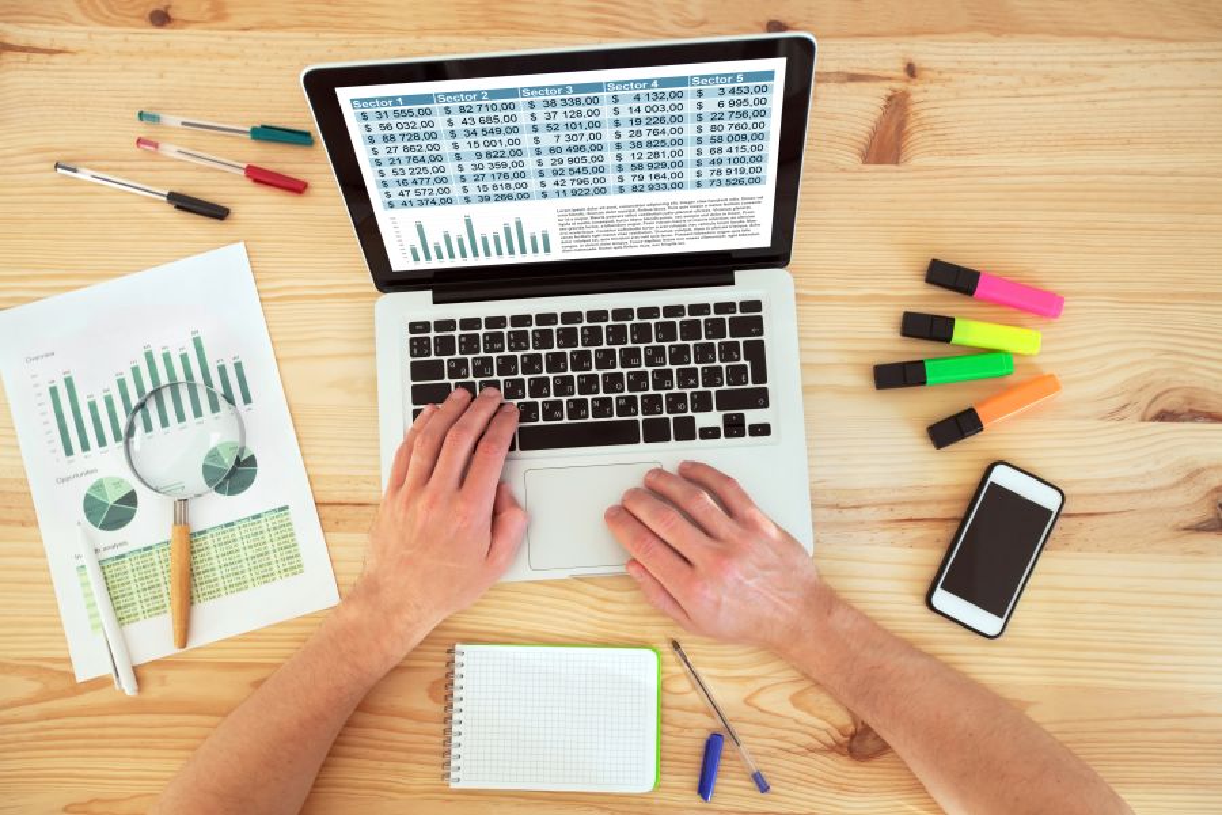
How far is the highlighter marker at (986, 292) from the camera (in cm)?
92.2
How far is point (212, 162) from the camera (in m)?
0.976
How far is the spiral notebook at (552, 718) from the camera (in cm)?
89.5
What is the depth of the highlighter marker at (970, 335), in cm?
91.6
